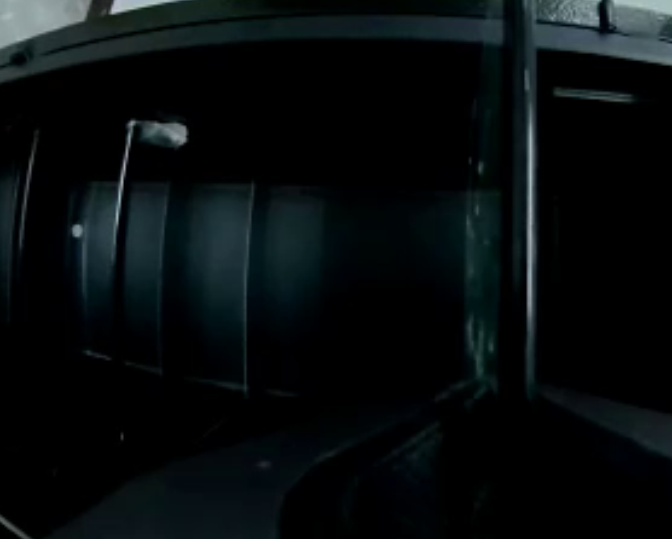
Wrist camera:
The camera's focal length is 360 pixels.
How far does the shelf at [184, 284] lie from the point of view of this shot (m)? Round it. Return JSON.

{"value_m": 0.53}

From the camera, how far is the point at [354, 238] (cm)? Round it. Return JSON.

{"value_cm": 45}

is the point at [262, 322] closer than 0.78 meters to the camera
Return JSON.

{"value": true}

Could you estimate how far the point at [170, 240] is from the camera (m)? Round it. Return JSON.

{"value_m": 0.53}

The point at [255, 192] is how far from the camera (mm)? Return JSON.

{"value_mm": 492}

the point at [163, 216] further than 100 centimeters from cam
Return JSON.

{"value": false}

